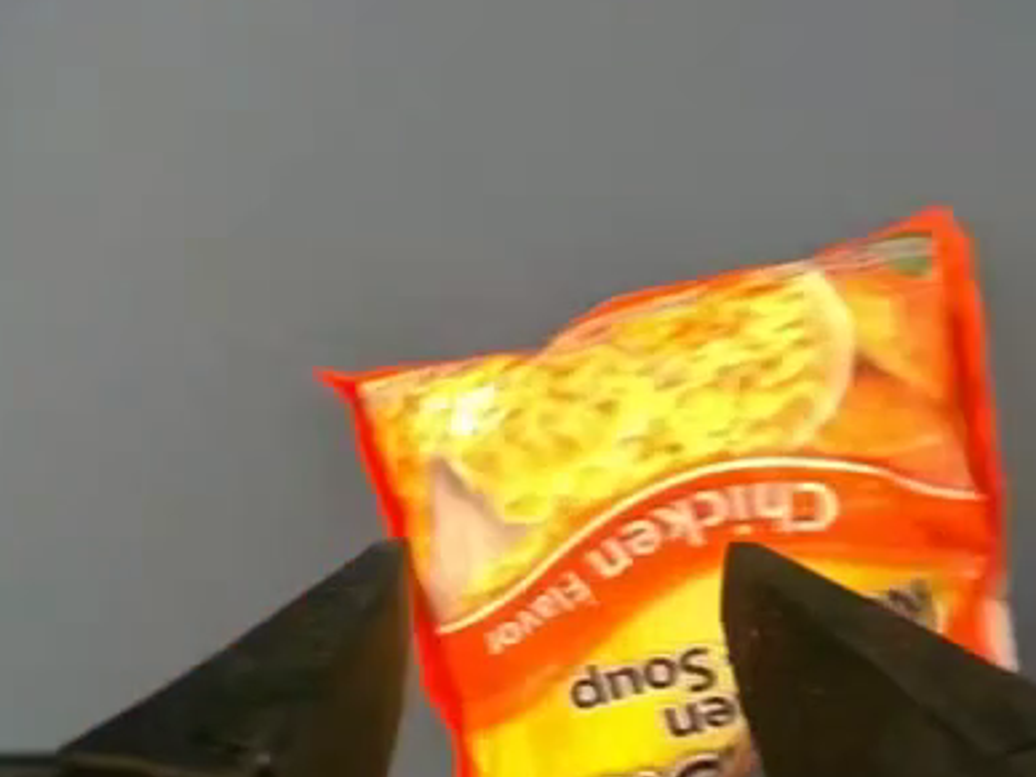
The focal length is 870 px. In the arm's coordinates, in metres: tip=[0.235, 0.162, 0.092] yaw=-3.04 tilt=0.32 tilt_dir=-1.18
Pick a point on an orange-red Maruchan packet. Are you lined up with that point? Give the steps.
Orange-red Maruchan packet: pixel (754, 407)
Where the gripper would land: (573, 506)
Error right in the picture ≈ 0.036 m
Error up in the picture ≈ 0.020 m
Picture right, in the arm's axes = (cos(yaw), sin(yaw)) = (cos(-3.04), sin(-3.04)) = (-0.995, -0.101)
Picture up, in the arm's axes = (-sin(yaw), cos(yaw)) = (0.101, -0.995)
Move = error right · picture right + error up · picture up = 0.036 · (-0.995, -0.101) + 0.020 · (0.101, -0.995) = (-0.034, -0.024) m
Goal = tip + move = (0.235, 0.162) + (-0.034, -0.024) = (0.201, 0.138) m
Length of the move = √((-0.034)² + (-0.024)²) = 0.042 m
Lined up (within 0.02 m)? 0.042 ≥ 0.02, so no
